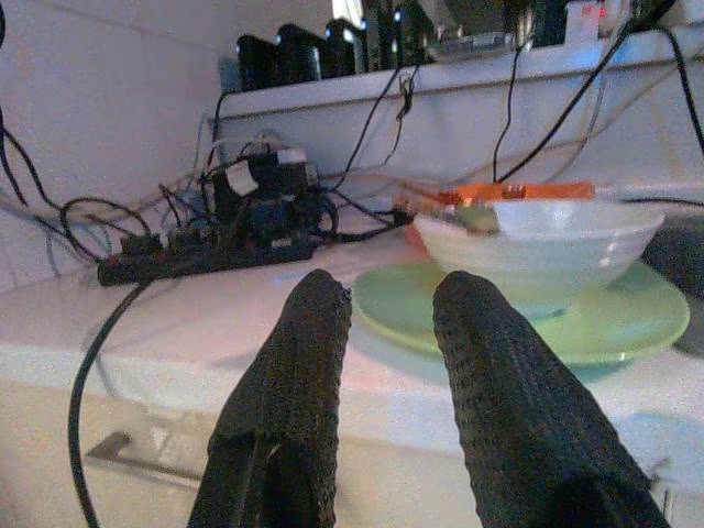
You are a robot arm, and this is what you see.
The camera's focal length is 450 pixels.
Q: the depth at the surface at (486,457)?
A: 6.6 centimeters.
Q: Depth of the surface at (553,188) minus depth of the surface at (606,369)?
A: 29.8 centimeters.
Q: The surface at (205,68): how much farther than the surface at (59,220)?
A: 25.4 centimeters.
Q: Check whether the distance from the camera to the surface at (283,420) is below 5 centimeters. (Y/N)
A: N.
Q: how far away is the surface at (351,161) from the camera in this shot
A: 76.3 centimeters.
Q: distance the surface at (205,68) and the surface at (283,420)
A: 88.2 centimeters.
Q: Based on this photo, what's the distance between the surface at (59,220) and the surface at (553,188)?
A: 61.4 centimeters.
